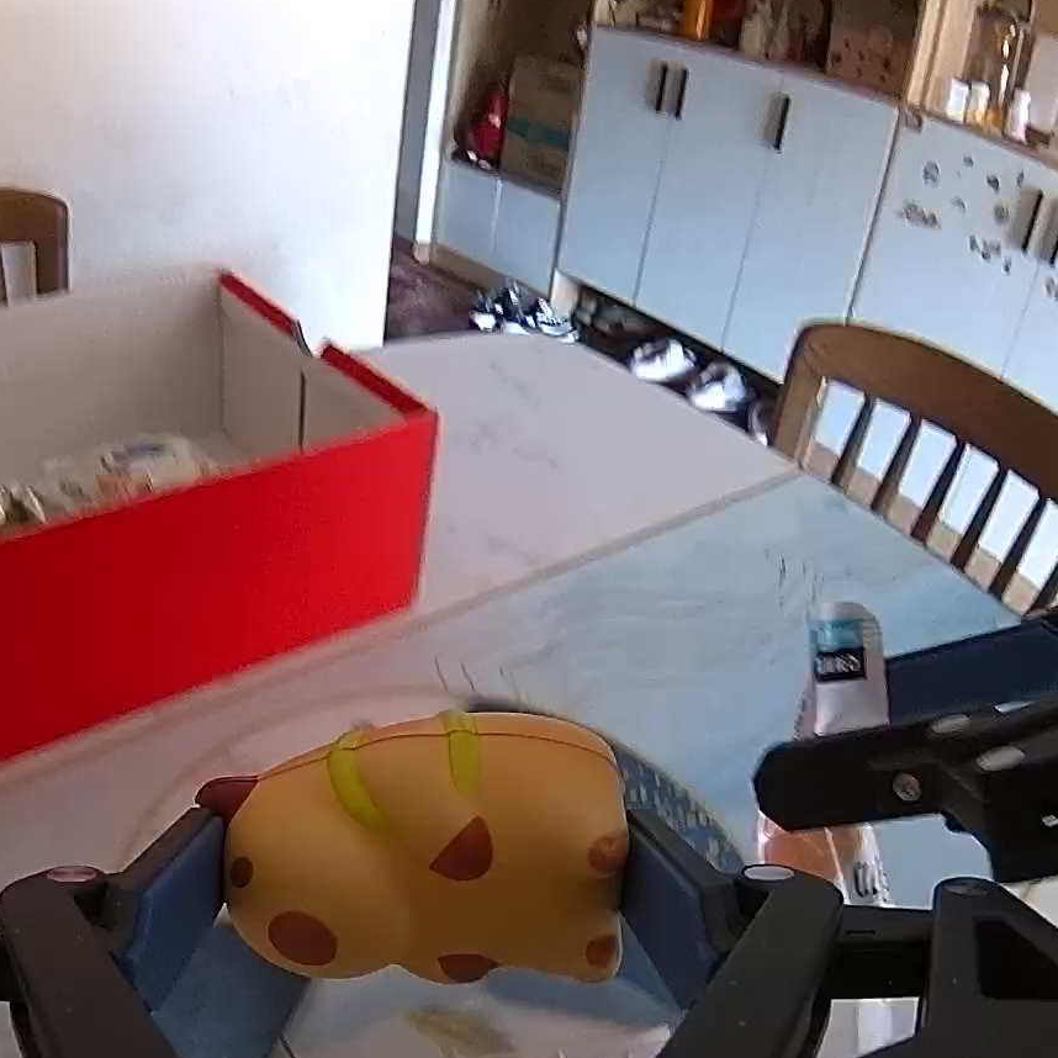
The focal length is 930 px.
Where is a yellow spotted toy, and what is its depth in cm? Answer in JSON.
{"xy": [430, 846], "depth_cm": 13.5}
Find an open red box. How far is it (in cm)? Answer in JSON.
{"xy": [98, 599], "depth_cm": 32.5}
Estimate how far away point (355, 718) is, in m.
0.39
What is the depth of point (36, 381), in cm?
46.8
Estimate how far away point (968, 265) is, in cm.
168.3
